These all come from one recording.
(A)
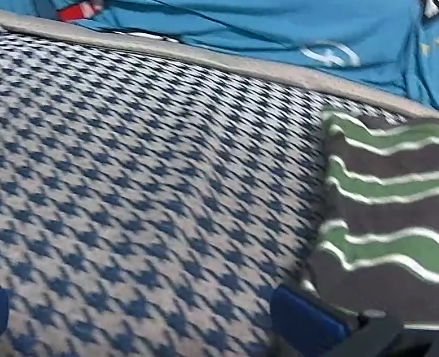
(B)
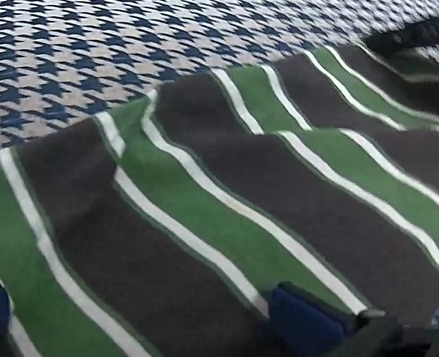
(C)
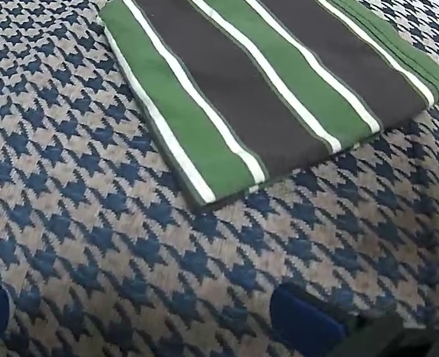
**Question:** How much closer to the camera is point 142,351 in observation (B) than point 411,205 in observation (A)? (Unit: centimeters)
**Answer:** 18.3

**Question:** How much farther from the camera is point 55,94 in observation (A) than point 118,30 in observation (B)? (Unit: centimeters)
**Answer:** 10.0

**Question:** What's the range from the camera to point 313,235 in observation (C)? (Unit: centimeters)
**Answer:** 21.3

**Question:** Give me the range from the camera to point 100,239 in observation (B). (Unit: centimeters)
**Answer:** 16.1

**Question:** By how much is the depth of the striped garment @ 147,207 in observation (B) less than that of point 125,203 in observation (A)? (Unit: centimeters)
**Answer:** 11.8

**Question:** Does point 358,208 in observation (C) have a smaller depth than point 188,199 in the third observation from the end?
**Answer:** Yes.

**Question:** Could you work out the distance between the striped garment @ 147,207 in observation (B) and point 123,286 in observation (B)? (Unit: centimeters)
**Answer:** 3.8

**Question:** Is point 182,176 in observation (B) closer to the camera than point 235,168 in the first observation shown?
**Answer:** Yes.

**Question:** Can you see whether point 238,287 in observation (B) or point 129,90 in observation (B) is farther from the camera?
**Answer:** point 129,90 in observation (B)

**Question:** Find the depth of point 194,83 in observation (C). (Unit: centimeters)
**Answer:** 26.2

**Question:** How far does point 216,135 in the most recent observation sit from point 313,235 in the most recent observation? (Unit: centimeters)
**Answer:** 7.8

